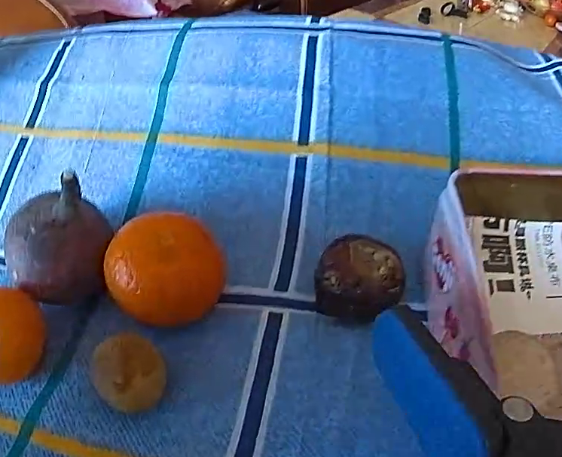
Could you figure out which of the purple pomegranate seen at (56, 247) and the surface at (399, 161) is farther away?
surface at (399, 161)
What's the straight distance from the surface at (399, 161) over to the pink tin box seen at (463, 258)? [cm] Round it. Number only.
9
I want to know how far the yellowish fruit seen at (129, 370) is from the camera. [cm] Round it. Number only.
14
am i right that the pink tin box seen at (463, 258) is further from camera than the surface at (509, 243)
No.
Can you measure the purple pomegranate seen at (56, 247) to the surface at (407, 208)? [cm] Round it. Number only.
16
